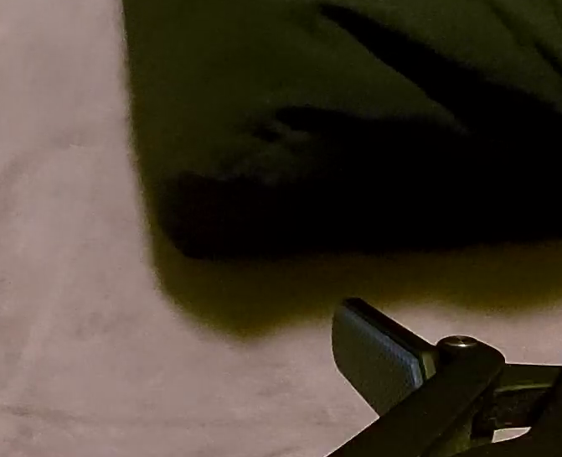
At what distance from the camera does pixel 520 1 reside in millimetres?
195

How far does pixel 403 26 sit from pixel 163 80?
9.0cm

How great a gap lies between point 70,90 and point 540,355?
0.262 metres

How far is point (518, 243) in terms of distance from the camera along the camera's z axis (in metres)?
0.276

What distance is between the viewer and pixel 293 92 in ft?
0.604

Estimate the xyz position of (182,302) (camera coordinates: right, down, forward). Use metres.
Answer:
(-0.040, 0.030, 0.251)

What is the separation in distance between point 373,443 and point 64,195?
22.6 cm

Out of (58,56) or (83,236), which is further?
(58,56)

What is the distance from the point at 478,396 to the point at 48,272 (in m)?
0.206

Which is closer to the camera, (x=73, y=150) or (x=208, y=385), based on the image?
(x=208, y=385)

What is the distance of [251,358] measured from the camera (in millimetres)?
242

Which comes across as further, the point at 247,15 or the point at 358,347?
the point at 247,15

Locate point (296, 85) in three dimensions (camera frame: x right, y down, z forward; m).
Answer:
(0.005, -0.043, 0.184)

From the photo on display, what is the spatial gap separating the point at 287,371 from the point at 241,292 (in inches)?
1.52

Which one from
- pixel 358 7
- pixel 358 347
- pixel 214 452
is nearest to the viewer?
pixel 358 347

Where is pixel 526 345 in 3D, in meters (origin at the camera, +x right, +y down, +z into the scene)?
(0.109, 0.052, 0.255)

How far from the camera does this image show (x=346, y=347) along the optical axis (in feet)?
0.450

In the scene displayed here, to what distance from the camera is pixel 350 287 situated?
0.853ft

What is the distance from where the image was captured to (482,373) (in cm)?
9.6

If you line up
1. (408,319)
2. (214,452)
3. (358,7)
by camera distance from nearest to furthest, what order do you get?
(358,7) → (214,452) → (408,319)

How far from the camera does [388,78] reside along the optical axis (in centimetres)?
18.8

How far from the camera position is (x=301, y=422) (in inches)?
9.11

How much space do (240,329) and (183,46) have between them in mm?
112
